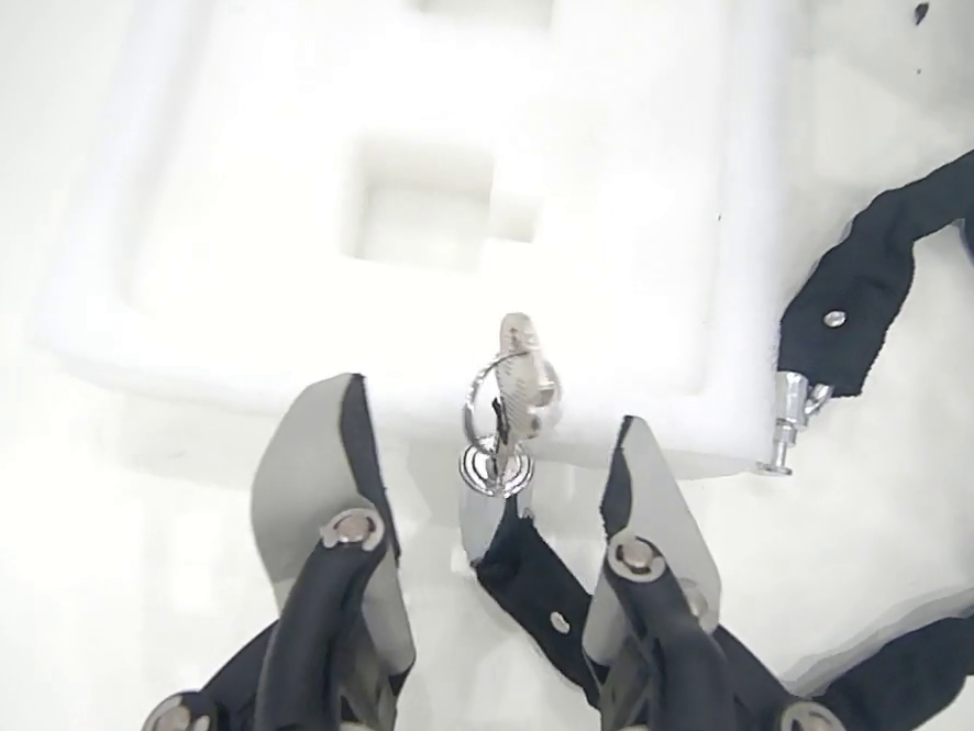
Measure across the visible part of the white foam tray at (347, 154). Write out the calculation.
Real size ≈ 20.2 cm
Edges: (106, 112), (778, 157)
Apparent size = √((778 − 106)² + (157 − 112)²) = 674 px
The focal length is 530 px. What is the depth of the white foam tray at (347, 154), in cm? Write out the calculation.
Distance = focal length × real size ÷ apparent size = 530 × 20.2 ÷ 674 = 15.9 cm
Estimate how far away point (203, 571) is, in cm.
16.3
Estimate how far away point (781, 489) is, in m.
0.183
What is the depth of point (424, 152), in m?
0.160
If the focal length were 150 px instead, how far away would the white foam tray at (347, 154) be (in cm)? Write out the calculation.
Distance = focal length × real size ÷ apparent size = 150 × 20.2 ÷ 674 = 4.5 cm
